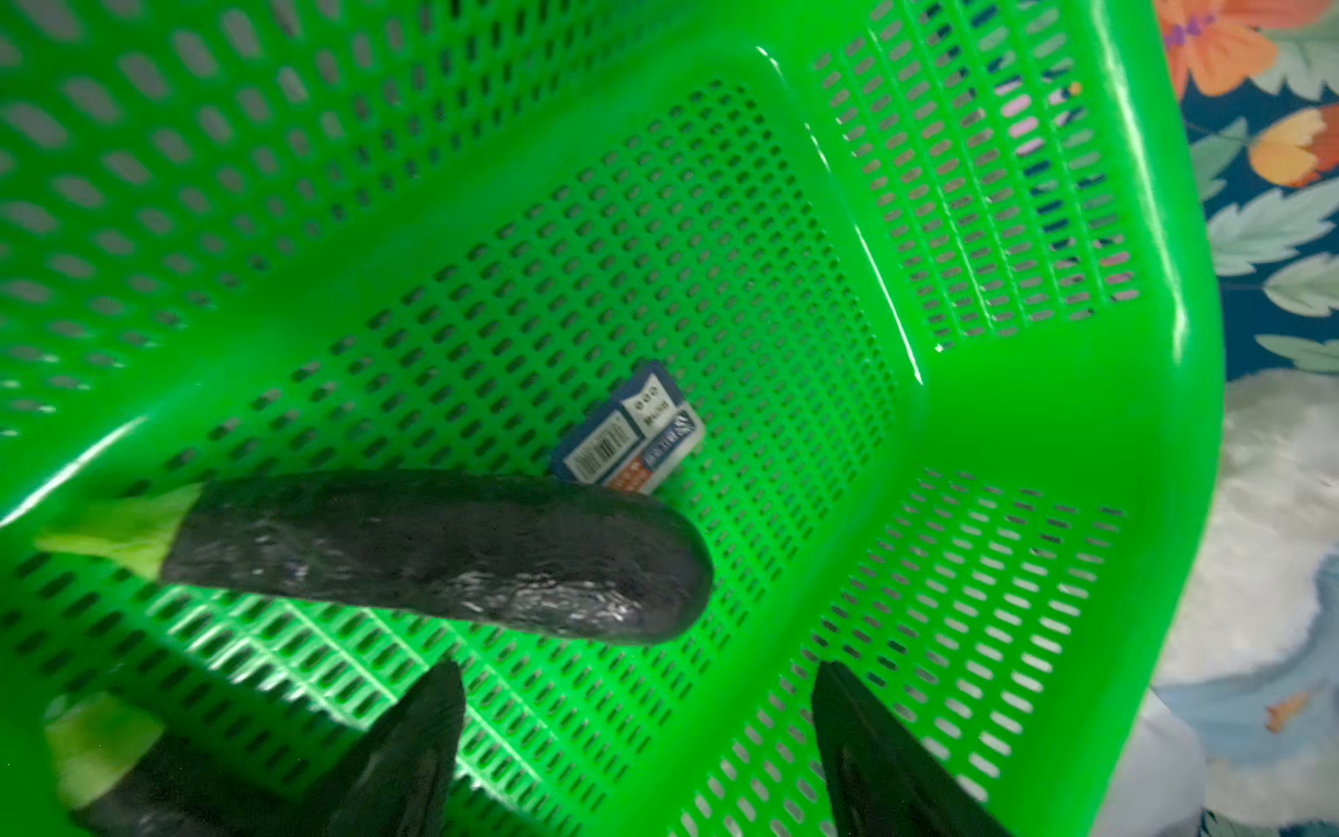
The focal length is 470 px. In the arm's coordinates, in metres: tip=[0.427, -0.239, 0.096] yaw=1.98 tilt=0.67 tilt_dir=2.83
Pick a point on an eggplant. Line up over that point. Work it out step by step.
Eggplant: pixel (436, 550)
Where the gripper would land: (592, 628)
Offset right in the picture ≈ -0.037 m
Offset up in the picture ≈ 0.022 m
Picture right, in the arm's axes = (cos(yaw), sin(yaw)) = (cos(1.98), sin(1.98)) = (-0.398, 0.917)
Picture up, in the arm's axes = (-sin(yaw), cos(yaw)) = (-0.917, -0.398)
Move = offset right * picture right + offset up * picture up = -0.037 * (-0.398, 0.917) + 0.022 * (-0.917, -0.398) = (-0.005, -0.043) m
New position = tip + move = (0.427, -0.239) + (-0.005, -0.043) = (0.422, -0.282) m
Length of the move = sqrt((-0.005)^2 + (-0.043)^2) = 0.043 m
Lined up before moving (within 0.02 m)? 0.043 >= 0.02, so no
